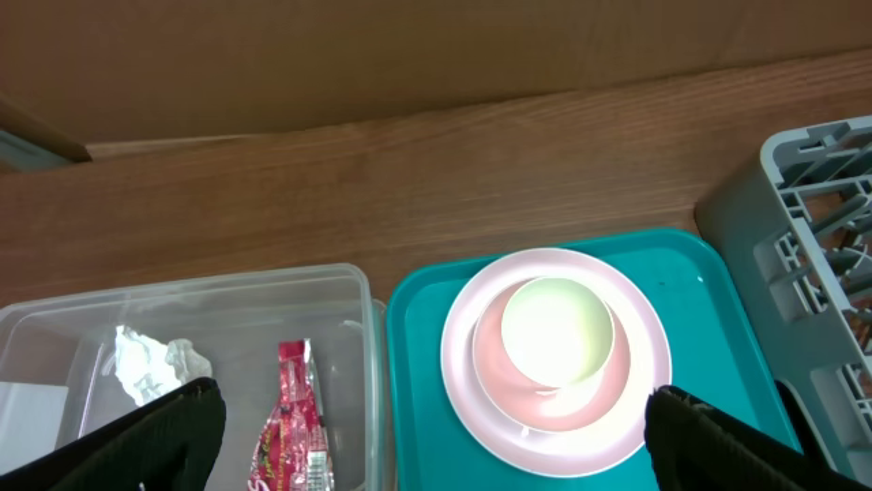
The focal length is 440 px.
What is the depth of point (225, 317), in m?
0.43
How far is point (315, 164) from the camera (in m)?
0.50
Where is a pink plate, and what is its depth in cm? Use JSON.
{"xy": [570, 454], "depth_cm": 34.2}
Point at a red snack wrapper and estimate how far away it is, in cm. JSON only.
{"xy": [292, 465], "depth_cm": 35.8}
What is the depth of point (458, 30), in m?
0.41
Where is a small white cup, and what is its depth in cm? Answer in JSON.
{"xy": [559, 325], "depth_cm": 30.3}
